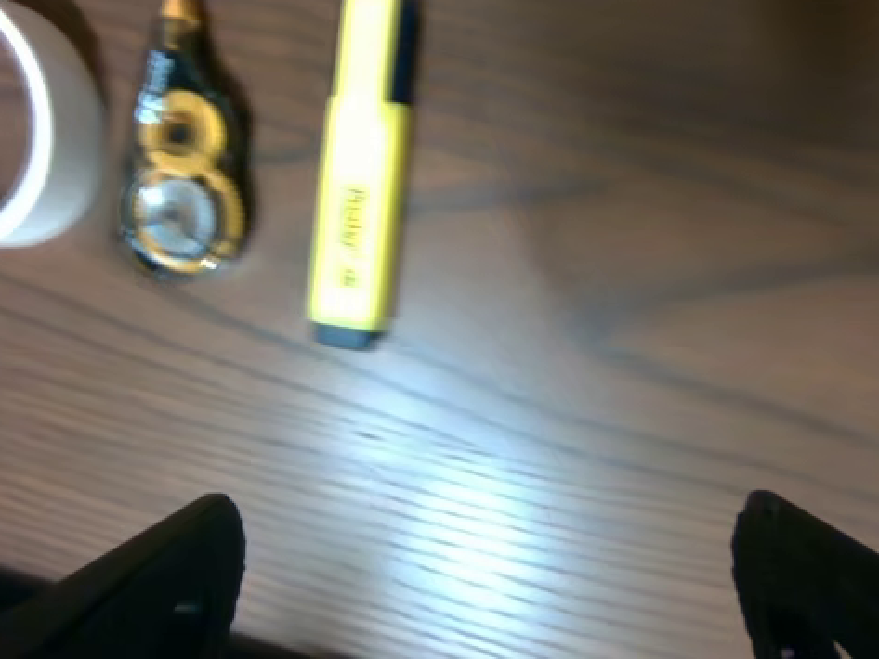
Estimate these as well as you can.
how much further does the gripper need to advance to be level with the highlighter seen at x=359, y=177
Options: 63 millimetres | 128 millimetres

128 millimetres

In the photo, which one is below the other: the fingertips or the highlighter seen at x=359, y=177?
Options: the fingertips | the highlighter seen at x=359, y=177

the fingertips

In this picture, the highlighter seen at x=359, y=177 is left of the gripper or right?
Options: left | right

left

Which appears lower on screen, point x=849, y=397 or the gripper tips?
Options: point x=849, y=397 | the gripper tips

the gripper tips

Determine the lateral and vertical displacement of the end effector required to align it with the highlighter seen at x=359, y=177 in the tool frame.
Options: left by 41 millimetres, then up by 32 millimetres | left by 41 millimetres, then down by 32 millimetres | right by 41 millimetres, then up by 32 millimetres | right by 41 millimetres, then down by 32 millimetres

left by 41 millimetres, then up by 32 millimetres

